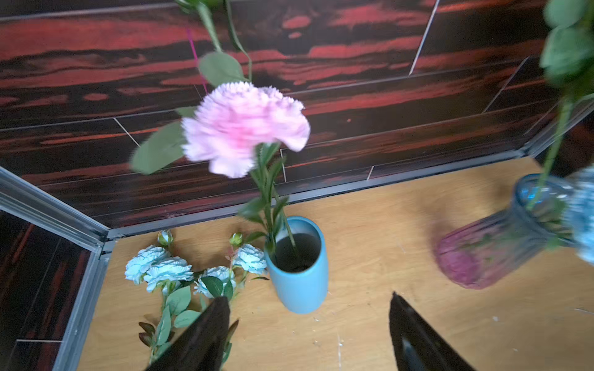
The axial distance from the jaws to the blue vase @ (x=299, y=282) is 0.113m.
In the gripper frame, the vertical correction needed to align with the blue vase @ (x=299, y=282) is 0.120m down.
